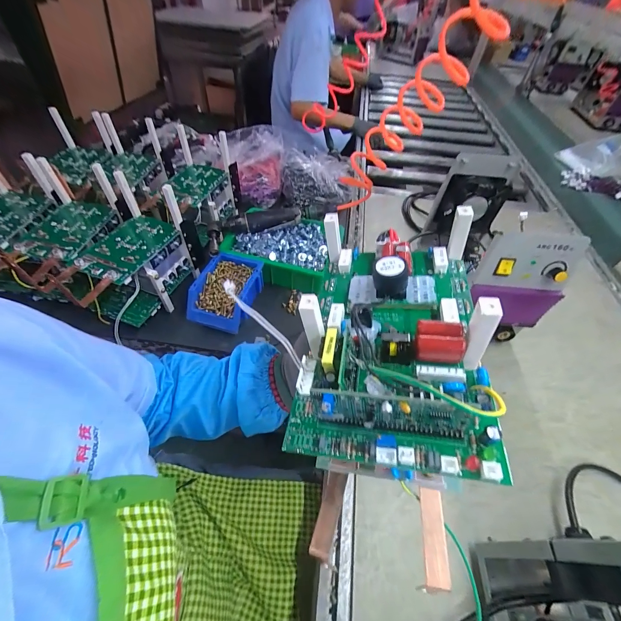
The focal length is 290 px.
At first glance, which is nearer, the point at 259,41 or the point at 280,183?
the point at 280,183

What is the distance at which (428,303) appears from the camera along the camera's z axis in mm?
217

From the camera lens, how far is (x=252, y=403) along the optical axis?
0.333 m

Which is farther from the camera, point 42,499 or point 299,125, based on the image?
point 299,125

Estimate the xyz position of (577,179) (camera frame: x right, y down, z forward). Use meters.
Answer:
(0.934, -0.459, 1.026)

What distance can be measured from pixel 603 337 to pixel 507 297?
30.0cm

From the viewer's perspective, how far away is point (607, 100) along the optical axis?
4.951 feet

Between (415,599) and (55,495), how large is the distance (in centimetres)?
41.0

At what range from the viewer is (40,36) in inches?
54.90

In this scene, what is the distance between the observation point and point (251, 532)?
457 millimetres

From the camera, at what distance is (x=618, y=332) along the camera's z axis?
0.615m

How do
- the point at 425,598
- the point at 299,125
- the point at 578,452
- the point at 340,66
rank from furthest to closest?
the point at 340,66
the point at 299,125
the point at 578,452
the point at 425,598

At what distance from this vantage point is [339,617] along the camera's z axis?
0.341 meters

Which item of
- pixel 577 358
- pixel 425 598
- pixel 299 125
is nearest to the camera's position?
pixel 425 598

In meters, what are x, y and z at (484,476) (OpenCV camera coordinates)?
(0.084, 0.080, 0.142)

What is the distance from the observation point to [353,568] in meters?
0.366

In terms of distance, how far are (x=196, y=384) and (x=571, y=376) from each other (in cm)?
65.6

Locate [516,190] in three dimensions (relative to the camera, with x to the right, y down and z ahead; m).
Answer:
(0.729, -0.424, 1.037)

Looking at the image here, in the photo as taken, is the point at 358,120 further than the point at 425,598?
Yes

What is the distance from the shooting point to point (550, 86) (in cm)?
170.6

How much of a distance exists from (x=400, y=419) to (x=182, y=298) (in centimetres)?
55.4

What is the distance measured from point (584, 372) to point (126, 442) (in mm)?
740

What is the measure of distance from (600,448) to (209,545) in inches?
24.47
